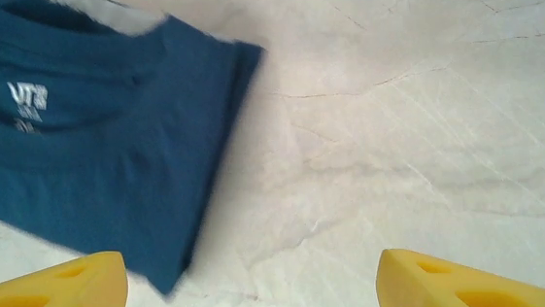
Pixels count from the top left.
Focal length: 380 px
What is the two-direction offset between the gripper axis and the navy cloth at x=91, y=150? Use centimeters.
9.0 cm to the left / 3.7 cm down

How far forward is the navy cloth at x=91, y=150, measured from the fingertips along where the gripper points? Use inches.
4.9 in

